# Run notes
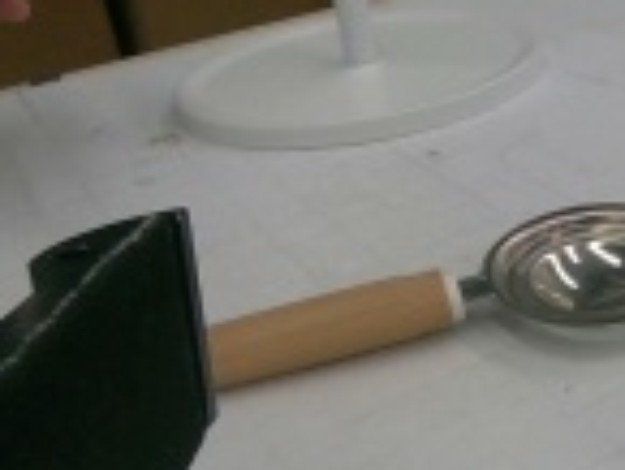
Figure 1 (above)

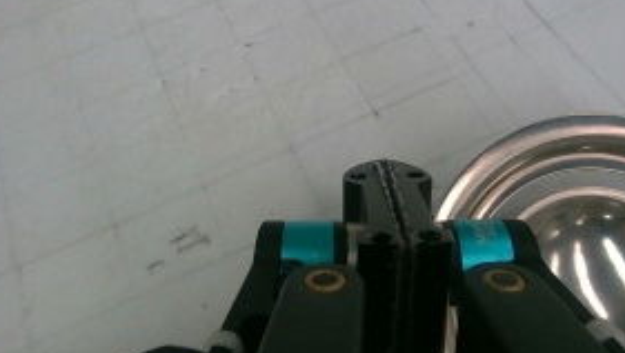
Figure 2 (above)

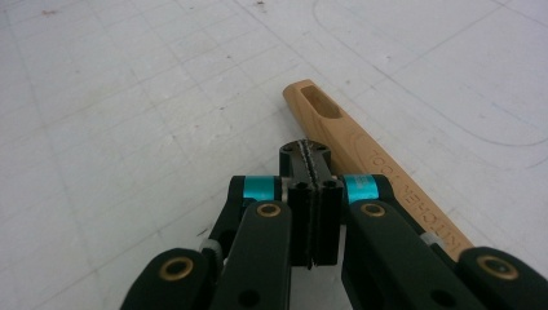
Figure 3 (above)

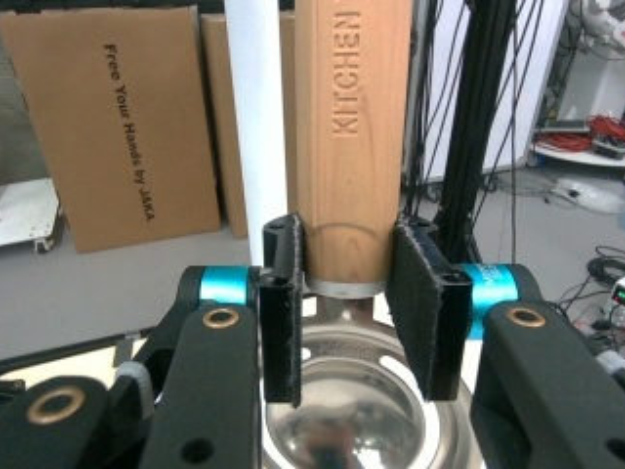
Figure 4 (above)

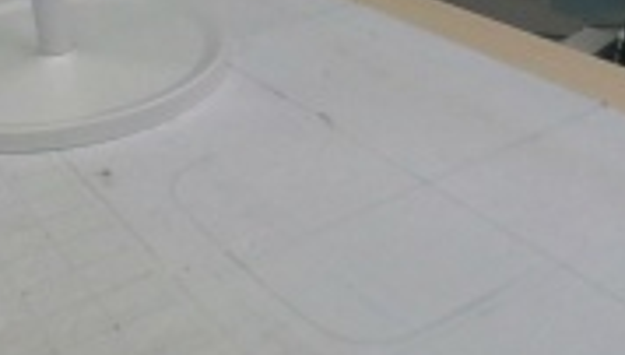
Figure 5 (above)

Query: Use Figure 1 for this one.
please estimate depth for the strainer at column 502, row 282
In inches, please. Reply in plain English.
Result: About 11.5 in from the camera.
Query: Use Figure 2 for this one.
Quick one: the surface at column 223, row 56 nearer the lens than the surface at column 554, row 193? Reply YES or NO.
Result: NO
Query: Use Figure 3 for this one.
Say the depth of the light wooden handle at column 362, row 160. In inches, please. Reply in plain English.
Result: Its depth is about 3.6 in.
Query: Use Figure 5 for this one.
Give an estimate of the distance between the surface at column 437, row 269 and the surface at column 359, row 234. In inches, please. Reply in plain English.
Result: Around 1.4 in, point to point.
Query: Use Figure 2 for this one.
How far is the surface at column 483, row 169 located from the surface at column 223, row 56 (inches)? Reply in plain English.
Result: Around 3.1 in.
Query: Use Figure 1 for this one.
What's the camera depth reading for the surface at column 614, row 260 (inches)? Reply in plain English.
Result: Somewhere near 11.4 in.
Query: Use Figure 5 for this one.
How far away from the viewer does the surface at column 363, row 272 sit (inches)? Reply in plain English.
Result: I'd estimate 11.6 in.
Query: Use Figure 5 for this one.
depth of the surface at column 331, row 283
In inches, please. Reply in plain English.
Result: Depth: 11.4 in.
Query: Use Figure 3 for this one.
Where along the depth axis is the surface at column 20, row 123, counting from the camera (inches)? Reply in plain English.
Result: Estimated at 5.2 in.
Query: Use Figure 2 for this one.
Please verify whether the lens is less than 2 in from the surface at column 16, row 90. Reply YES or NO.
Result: NO
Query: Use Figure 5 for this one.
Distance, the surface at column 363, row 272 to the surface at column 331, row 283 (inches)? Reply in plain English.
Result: My estimate is 0.5 in.
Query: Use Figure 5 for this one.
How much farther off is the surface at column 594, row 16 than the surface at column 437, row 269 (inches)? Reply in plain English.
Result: Approximately 81.6 in.
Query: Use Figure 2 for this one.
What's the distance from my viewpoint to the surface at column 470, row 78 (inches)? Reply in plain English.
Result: Around 4.9 in.
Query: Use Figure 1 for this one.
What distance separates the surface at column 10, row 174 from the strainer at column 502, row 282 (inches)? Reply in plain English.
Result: About 12.1 in, straight-line.
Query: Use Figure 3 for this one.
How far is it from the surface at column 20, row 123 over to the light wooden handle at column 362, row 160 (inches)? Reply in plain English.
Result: About 6.2 in apart.
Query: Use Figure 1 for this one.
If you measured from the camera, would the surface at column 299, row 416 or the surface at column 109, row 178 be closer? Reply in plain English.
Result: The surface at column 299, row 416 is closer.
